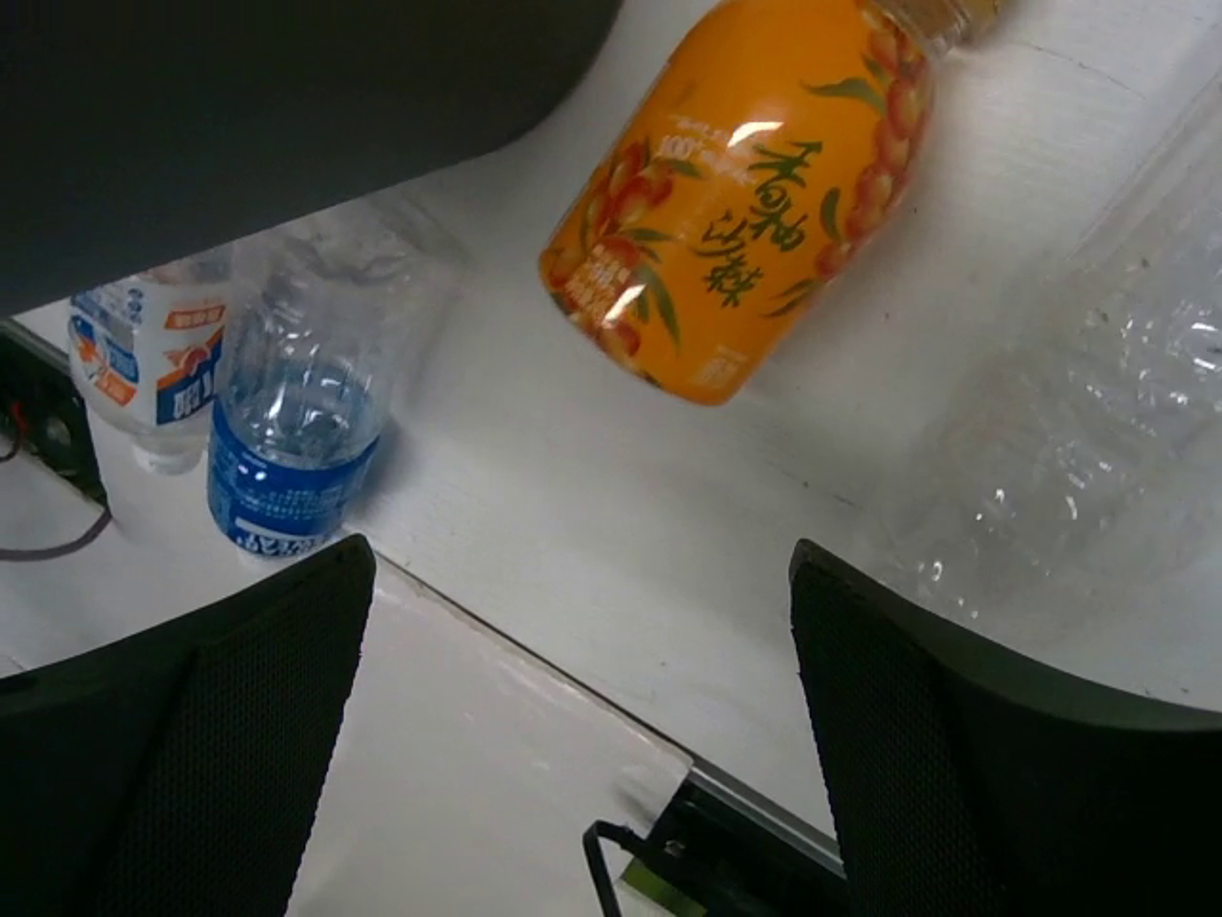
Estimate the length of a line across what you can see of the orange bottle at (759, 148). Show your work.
Physical size ≈ 5.8 cm
Edges: (656, 80), (878, 227)
Size in pixels = √((878 − 656)² + (227 − 80)²) = 266 px
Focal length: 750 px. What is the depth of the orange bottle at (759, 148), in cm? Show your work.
Depth = focal length × physical size ÷ size in pixels = 750 × 5.8 ÷ 266 = 16.4 cm
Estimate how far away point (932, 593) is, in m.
0.246
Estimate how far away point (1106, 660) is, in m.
0.229
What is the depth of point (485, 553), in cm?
34.6
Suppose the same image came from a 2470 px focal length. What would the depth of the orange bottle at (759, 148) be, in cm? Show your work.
Depth = focal length × physical size ÷ size in pixels = 2470 × 5.8 ÷ 266 = 53.9 cm
